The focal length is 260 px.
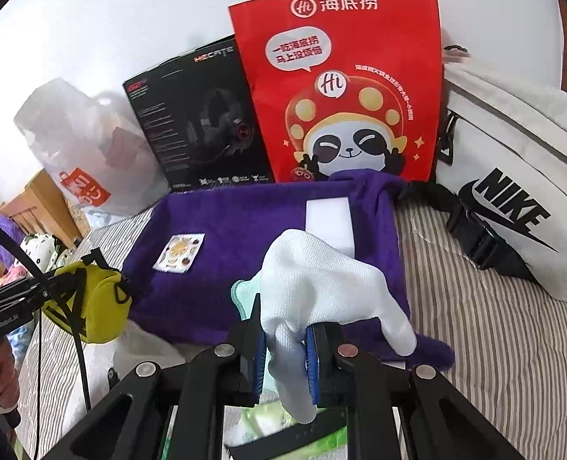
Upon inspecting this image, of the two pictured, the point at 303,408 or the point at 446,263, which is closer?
the point at 303,408

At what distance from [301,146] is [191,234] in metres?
0.195

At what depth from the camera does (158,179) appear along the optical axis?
0.434 meters

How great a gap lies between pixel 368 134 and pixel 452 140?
0.106 metres

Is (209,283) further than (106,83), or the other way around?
(106,83)

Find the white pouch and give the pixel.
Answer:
(528, 203)

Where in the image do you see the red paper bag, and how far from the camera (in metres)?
[338, 92], 0.257 metres

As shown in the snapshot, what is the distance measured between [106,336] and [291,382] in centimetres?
16.2

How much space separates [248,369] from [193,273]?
25.2cm

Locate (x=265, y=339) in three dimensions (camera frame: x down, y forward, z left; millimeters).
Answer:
(42, 91, 7)

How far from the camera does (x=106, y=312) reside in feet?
0.537

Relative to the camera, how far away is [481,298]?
0.201 m

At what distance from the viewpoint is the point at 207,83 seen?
28.9 centimetres

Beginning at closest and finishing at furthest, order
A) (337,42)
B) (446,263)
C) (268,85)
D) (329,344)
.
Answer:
(329,344) → (337,42) → (446,263) → (268,85)

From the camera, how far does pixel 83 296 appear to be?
0.579ft

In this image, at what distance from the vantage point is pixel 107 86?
36.8cm

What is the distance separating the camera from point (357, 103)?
0.848ft

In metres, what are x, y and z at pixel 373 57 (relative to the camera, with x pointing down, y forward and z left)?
(-0.187, 0.216, -0.097)

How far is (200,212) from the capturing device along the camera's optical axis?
36.3cm
